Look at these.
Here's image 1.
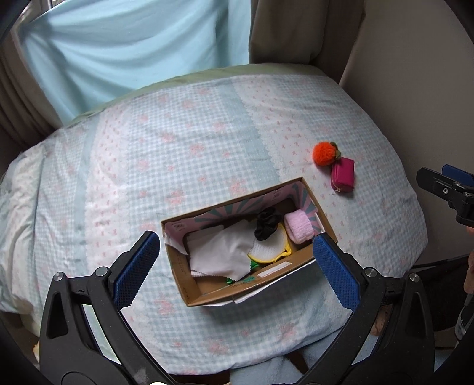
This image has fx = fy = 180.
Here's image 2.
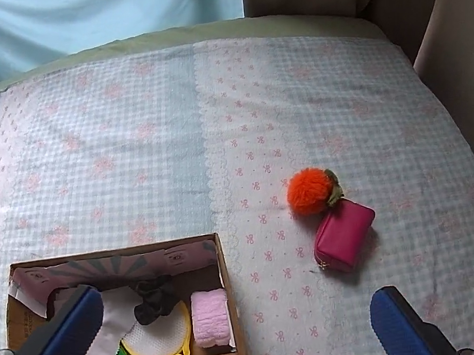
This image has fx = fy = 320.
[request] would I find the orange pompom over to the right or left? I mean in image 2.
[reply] right
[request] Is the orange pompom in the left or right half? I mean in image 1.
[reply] right
